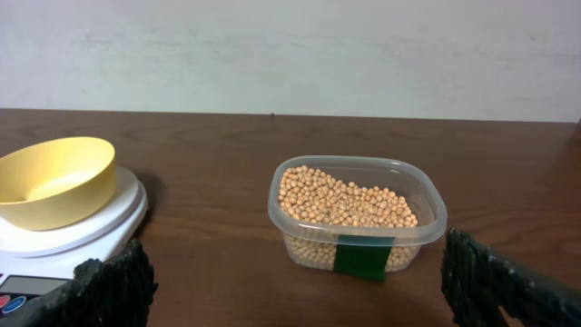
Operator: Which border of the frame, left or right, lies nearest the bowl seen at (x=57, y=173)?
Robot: left
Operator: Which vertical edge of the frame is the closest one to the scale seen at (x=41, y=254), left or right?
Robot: left
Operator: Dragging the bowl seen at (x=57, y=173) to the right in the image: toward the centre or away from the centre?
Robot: toward the centre
